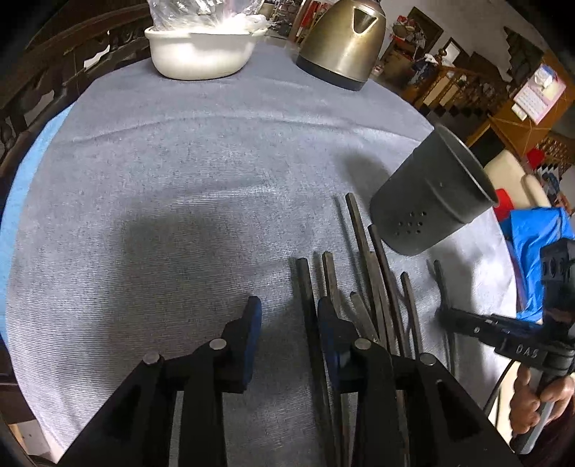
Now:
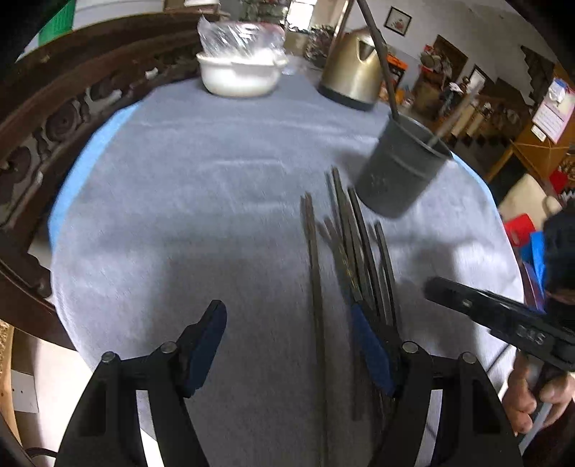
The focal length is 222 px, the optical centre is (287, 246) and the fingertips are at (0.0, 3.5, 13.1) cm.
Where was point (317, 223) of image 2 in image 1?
[340, 295]
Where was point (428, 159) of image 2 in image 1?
[476, 204]
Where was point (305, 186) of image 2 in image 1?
[310, 224]
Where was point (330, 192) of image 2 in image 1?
[344, 233]
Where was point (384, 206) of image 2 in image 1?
[409, 246]
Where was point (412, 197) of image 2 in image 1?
[442, 237]
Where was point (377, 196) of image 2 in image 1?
[403, 237]
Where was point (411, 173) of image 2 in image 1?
[452, 216]
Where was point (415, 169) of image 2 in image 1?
[456, 213]
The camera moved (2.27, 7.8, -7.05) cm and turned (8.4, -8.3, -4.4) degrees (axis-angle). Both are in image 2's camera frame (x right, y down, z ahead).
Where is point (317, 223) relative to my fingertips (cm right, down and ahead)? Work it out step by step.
Match in image 1: (340, 295)
Lens distortion: small
With the camera's turn undone = (340, 295) rotated by (-8.4, 8.3, 4.4) degrees = (373, 340)
Shift in y = 340 - 223 = 117 px
Pixels from centre = 340 - 246 = 94 px
Depth = (focal length * move down - pixels from centre * move ahead) / shift = (222 * 7.8 - 94 * (-7.05)) / 117 = (1731.6 - (-662.7)) / 117 = 2394.3 / 117 = 20.5 cm
Right of the camera = (x - centre x) * depth / focal length = (317 - 287) * 20.5 / 222 = 2.8 cm
Down from the camera = (y - centre y) * depth / focal length = (223 - 246) * 20.5 / 222 = -2.1 cm
From the fingertips = (right, down, depth) - fingertips = (2.8, -2.1, 20.5) - (0.0, 3.5, 13.1) = (2.8, -5.6, 7.4) cm
Is that point where the fingertips would close? no
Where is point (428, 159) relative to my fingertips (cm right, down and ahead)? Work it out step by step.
Match in image 1: (476, 204)
Lens distortion: too large to triangulate
Depth by eye ~ 16.5 cm
Right of the camera ~ 13.3 cm
Down from the camera ~ -8.2 cm
From the fingertips = (right, down, depth) - fingertips = (13.3, -8.2, 16.5) - (0.0, 3.5, 13.1) = (13.3, -11.7, 3.4) cm
Is that point where the fingertips would close? no
